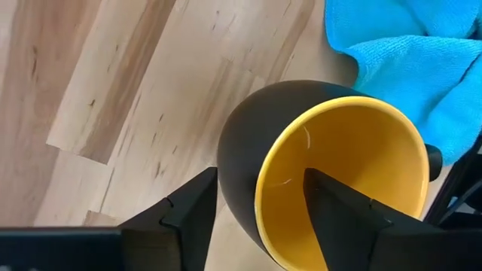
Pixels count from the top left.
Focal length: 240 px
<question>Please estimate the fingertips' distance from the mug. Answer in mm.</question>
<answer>57 mm</answer>
